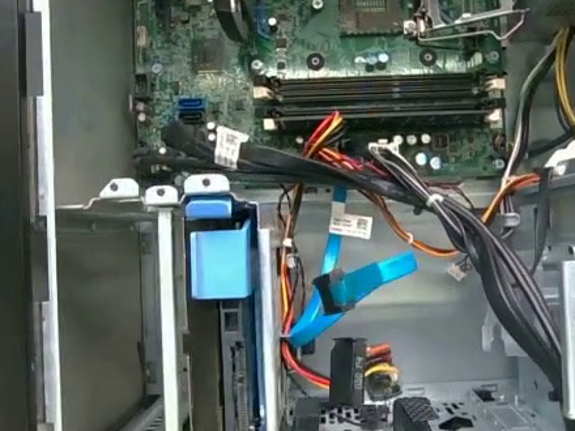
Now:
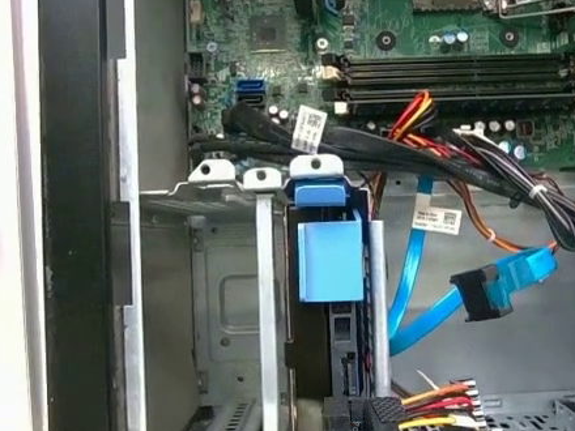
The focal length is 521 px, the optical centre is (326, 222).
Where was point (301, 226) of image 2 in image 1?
[193, 235]
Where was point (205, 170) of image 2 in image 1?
[114, 187]
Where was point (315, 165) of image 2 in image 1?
[205, 183]
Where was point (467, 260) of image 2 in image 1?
hidden
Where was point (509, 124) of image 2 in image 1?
[425, 138]
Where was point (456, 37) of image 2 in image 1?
[378, 58]
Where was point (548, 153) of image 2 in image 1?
[463, 163]
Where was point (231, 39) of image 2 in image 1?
[175, 61]
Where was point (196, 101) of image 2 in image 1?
[141, 118]
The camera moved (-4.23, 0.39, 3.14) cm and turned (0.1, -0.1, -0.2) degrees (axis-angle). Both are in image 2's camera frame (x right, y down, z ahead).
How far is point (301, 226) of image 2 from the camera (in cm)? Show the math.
Same point in image 1: (193, 235)
Lens distortion: small
With the camera's turn undone = (193, 235) rotated by (-0.1, 0.1, 0.2) degrees = (194, 235)
Parallax in x = 194 - 301 = -107 px
Pixels from centre = 194 - 326 = -132 px
Depth = (focal length × move right - pixels from centre × move ahead) / parallax = (521 × (-4.23) - (-132) × 3.14) / (-107) = (-2203.83 - (-414.48)) / (-107) = -1789.35 / (-107) = 16.7 cm
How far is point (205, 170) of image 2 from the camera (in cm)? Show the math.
Same point in image 1: (114, 187)
Lens distortion: small
With the camera's turn undone = (114, 187) rotated by (-0.1, 0.1, 0.2) degrees = (115, 187)
Parallax in x = 115 - 205 = -90 px
Pixels from centre = 115 - 326 = -211 px
Depth = (focal length × move right - pixels from centre × move ahead) / parallax = (521 × (-4.23) - (-211) × 3.14) / (-90) = (-2203.83 - (-662.54)) / (-90) = -1541.29 / (-90) = 17.1 cm
